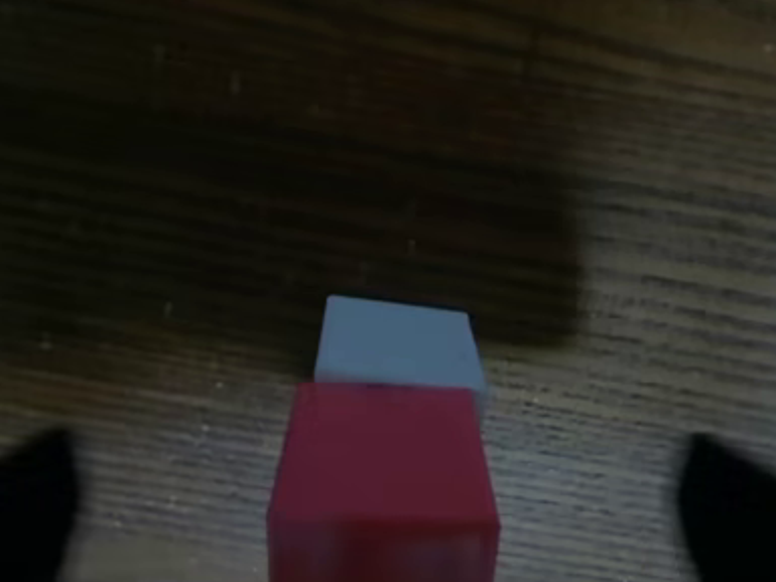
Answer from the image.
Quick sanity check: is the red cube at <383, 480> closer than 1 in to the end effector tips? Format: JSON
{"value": true}
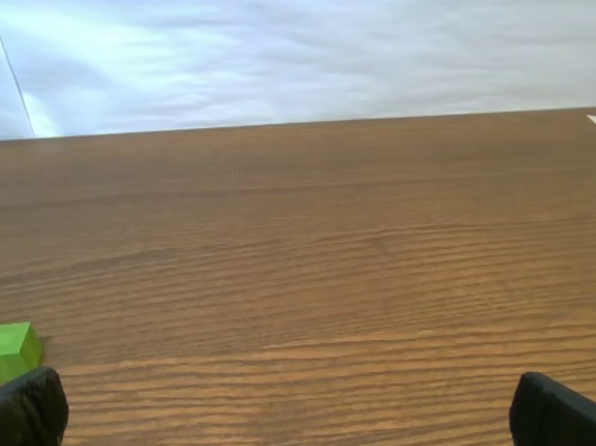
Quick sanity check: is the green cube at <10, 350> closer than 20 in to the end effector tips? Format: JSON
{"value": true}
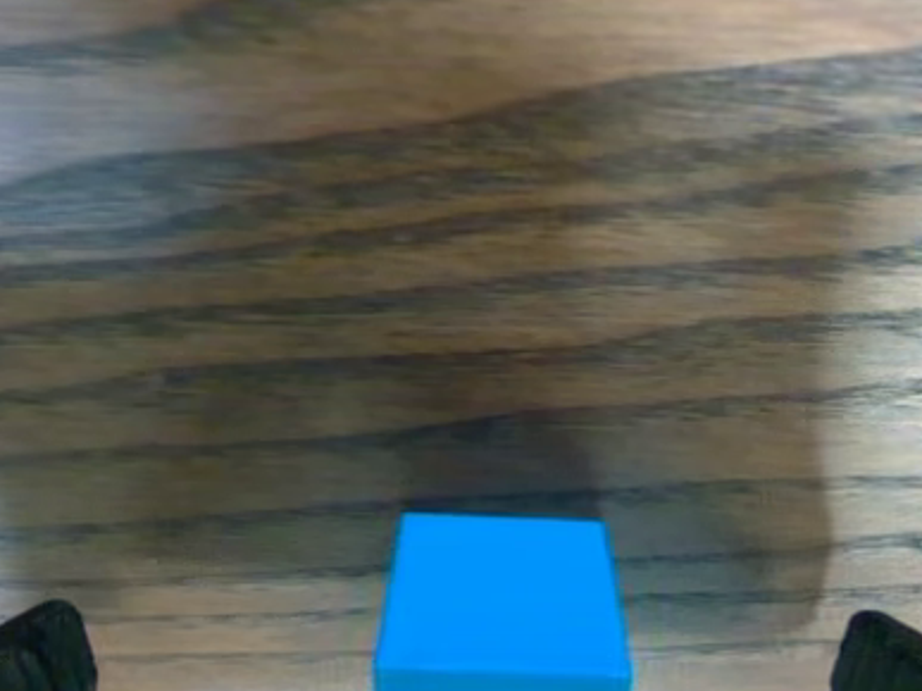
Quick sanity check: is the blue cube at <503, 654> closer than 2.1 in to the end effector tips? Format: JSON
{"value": true}
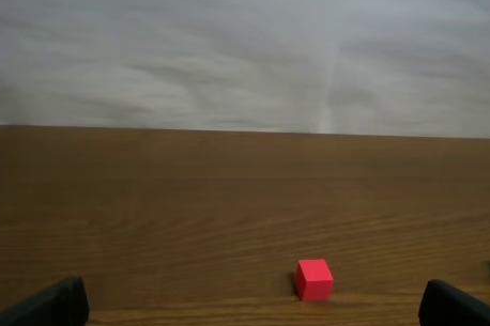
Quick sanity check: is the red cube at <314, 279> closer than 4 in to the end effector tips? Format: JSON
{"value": false}
